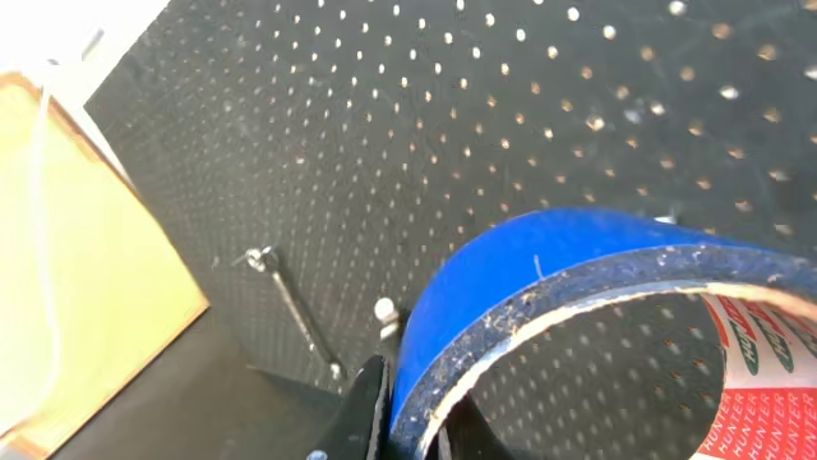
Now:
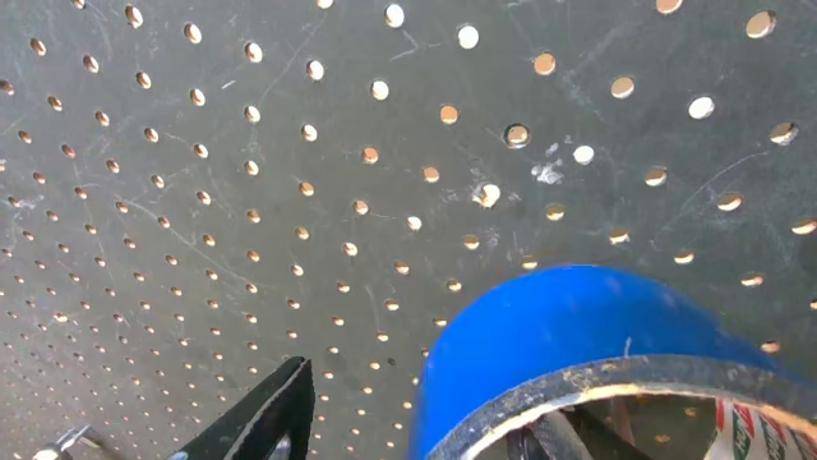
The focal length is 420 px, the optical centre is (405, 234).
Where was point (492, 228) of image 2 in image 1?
[594, 146]
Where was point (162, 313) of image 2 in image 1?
[367, 169]
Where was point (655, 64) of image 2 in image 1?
[710, 65]
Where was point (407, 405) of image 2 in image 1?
hidden
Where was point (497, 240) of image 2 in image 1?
[595, 154]
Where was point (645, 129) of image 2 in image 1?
[697, 101]
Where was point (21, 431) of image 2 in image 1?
[231, 239]
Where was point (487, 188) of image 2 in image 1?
[598, 121]
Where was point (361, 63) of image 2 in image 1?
[548, 36]
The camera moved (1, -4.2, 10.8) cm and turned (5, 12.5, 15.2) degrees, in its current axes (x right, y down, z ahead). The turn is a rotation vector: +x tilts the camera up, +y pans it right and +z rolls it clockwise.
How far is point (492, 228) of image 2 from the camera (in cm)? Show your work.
In image 1: (594, 146)
Lens distortion: small
Without the rotation = (594, 146) rotated by (-5, -12.5, -15.2) degrees = (469, 157)
Disparity in y = 157 - 228 = -71 px
Pixels from centre = 157 - 234 = -77 px
Depth = (focal length * move down - pixels from centre * move ahead) / disparity = (420 * (-4.2) - (-77) * 10.8) / (-71) = (-1764 - (-831.6)) / (-71) = -932.4 / (-71) = 13.1 cm
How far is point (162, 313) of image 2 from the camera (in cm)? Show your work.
In image 1: (367, 169)
Lens distortion: small
Without the rotation = (367, 169) rotated by (-5, -12.5, -15.2) degrees = (261, 229)
Disparity in x = 261 - 162 = 99 px
Pixels from centre = 261 - 405 = -144 px
Depth = (focal length * move right - pixels from centre * move ahead) / disparity = (420 * 1 - (-144) * 10.8) / 99 = (420 - (-1555.2)) / 99 = 1975.2 / 99 = 20.0 cm
